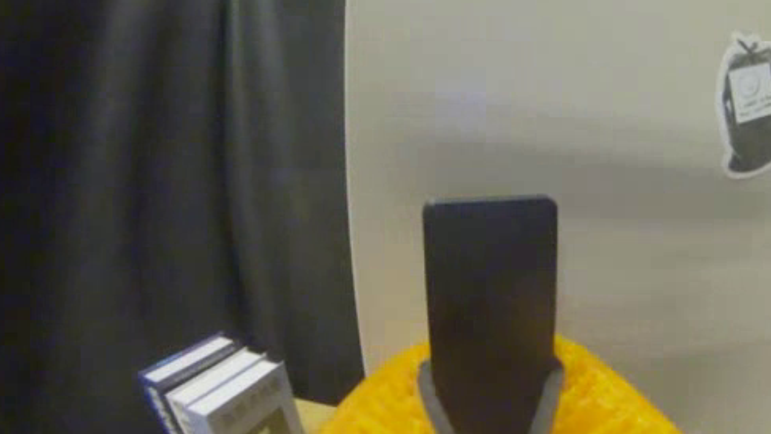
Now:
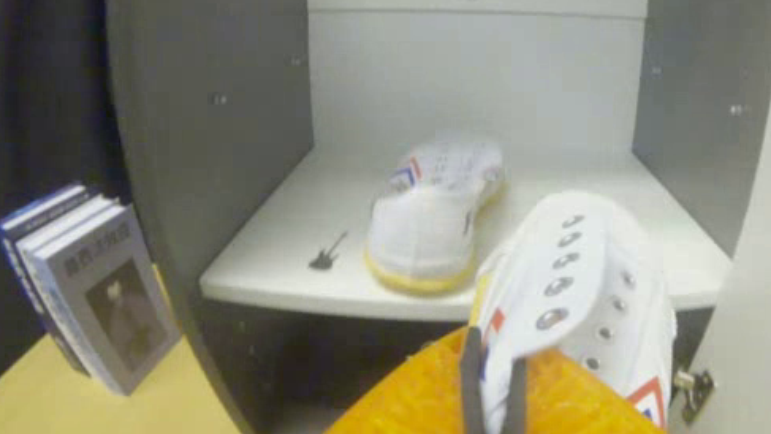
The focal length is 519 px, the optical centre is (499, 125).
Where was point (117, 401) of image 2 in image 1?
out of view
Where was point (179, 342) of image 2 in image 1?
out of view
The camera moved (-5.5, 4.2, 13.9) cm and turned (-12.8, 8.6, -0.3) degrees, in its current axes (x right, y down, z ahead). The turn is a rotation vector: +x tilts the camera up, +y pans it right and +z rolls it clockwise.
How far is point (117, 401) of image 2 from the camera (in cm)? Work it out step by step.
In image 1: out of view, so can't triangulate
Depth by eye ≈ 42.5 cm
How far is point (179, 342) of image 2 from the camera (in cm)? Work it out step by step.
In image 1: out of view, so can't triangulate
Depth by eye ≈ 56.9 cm
